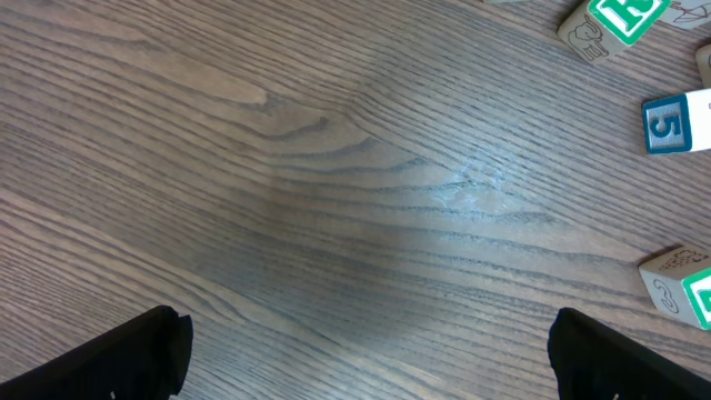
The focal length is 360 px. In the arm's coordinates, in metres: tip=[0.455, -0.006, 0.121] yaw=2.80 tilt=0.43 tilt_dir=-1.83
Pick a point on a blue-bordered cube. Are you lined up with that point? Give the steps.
Blue-bordered cube: pixel (674, 116)
Where the gripper would land: (362, 250)
Offset right in the picture: about 0.161 m
Offset up in the picture: about 0.078 m
Picture right, in the arm's axes = (cos(yaw), sin(yaw)) = (cos(2.80), sin(2.80)) = (-0.942, 0.335)
Picture up, in the arm's axes = (-sin(yaw), cos(yaw)) = (-0.335, -0.942)
Move = offset right * picture right + offset up * picture up = 0.161 * (-0.942, 0.335) + 0.078 * (-0.335, -0.942) = (-0.178, -0.020) m
Goal = tip + move = (0.455, -0.006) + (-0.178, -0.020) = (0.277, -0.026) m
Length of the move = sqrt((-0.178)^2 + (-0.020)^2) = 0.179 m
Lined up (within 0.02 m)? 0.179 >= 0.02, so no
